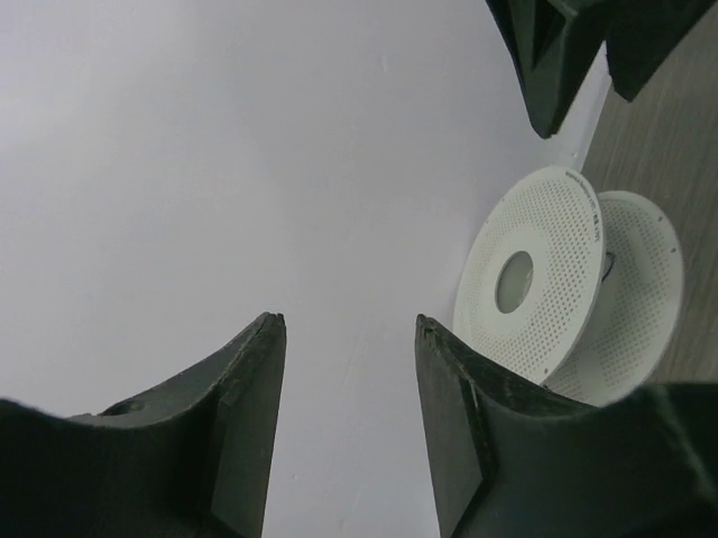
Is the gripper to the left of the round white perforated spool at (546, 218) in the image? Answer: Yes
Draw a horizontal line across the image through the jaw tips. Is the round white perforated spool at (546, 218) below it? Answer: No
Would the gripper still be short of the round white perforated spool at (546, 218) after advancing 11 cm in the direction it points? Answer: Yes
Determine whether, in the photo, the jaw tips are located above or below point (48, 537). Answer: Above
